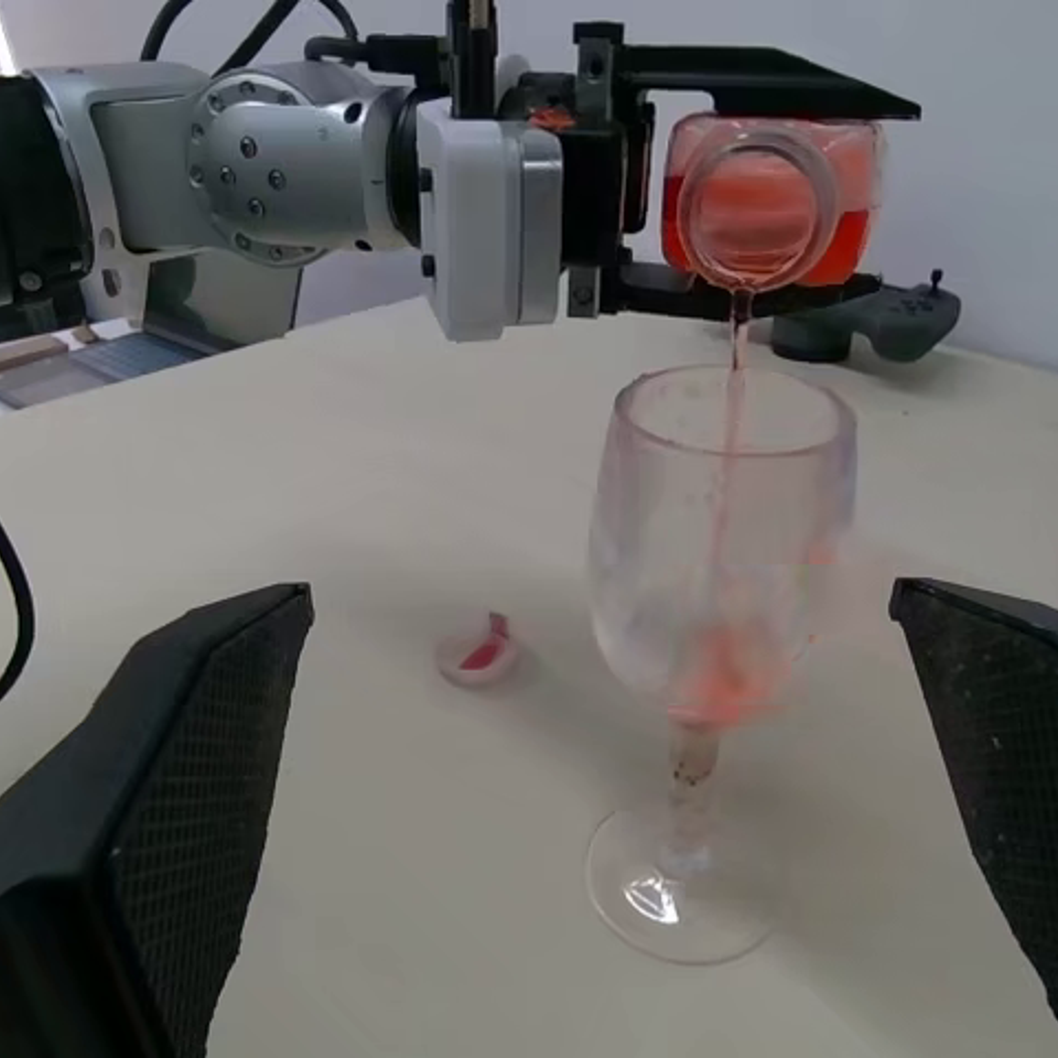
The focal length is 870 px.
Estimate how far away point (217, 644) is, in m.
0.077
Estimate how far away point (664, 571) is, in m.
0.213
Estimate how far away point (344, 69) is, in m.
0.267
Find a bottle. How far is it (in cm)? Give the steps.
Position in the image: (770, 197)
Edge pixels: (663, 199), (874, 210)
Size in pixels = √((874 − 663)² + (210 − 199)²) = 211 px
Actual size ≈ 5.6 cm
Depth = focal length × actual size / size in pixels = 870 × 5.6 / 211 = 23.1 cm
